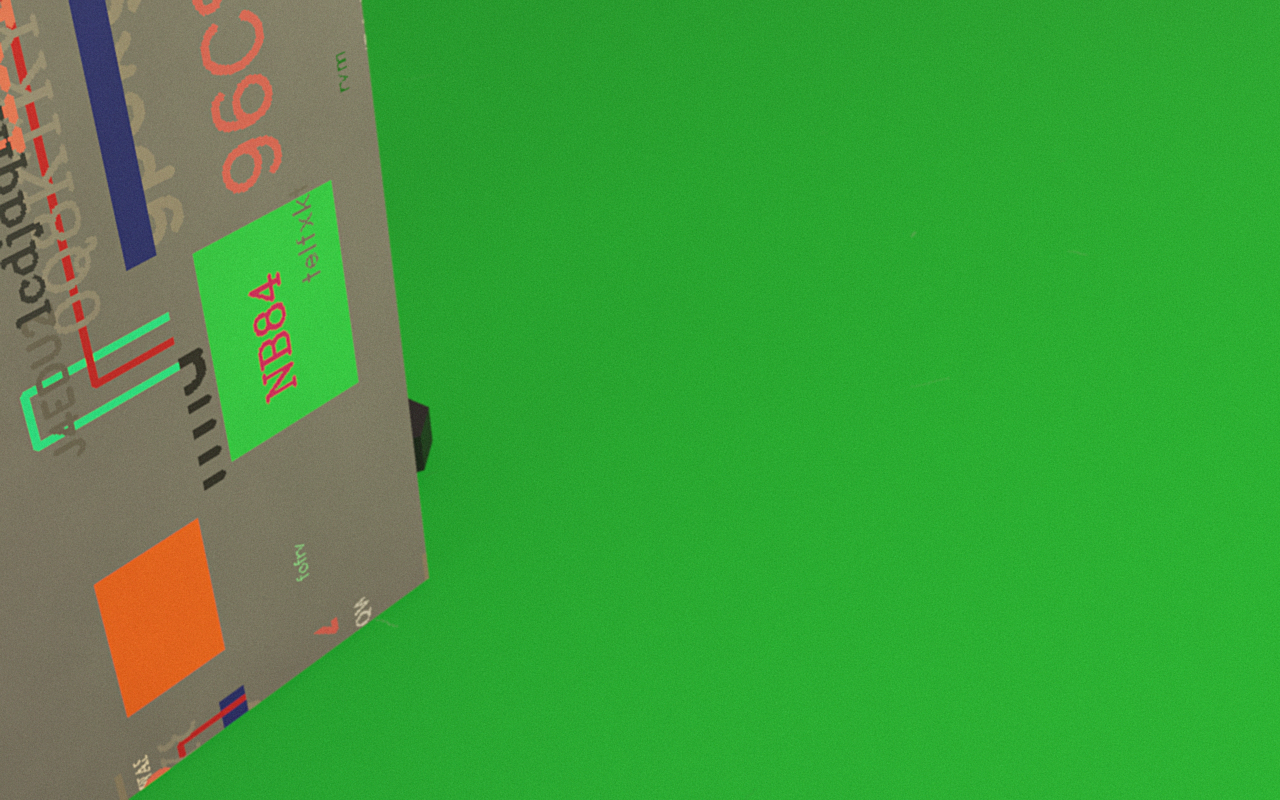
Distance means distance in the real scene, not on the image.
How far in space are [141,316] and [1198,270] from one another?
29.4cm

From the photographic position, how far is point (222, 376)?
339mm

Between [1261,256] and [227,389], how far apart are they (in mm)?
292

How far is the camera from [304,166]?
1.101 ft

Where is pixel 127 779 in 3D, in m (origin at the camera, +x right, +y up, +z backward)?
(-0.096, -0.071, -0.359)

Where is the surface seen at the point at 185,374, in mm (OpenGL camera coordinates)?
(-79, 4, -332)

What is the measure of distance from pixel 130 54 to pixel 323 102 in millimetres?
43

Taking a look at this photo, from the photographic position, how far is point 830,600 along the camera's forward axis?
40.2cm

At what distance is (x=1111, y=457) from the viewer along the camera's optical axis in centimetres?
43.9

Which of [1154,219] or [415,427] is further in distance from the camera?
[1154,219]

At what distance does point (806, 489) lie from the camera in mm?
432

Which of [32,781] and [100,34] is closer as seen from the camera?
[100,34]

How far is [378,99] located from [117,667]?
0.284 metres

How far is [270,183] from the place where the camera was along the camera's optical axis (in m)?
0.331

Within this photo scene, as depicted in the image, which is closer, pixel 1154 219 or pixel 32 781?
pixel 32 781

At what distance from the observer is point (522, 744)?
0.371 metres

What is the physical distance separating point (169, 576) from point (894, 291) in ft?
0.726

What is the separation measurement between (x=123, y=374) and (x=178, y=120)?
4.4 centimetres

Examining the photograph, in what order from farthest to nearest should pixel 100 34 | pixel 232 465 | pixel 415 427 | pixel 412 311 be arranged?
1. pixel 412 311
2. pixel 415 427
3. pixel 232 465
4. pixel 100 34

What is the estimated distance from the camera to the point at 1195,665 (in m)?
0.384

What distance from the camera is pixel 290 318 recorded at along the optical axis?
34.7cm

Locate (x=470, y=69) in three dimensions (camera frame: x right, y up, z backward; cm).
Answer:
(-5.4, 10.5, -60.7)

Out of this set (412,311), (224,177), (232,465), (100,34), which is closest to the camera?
(100,34)
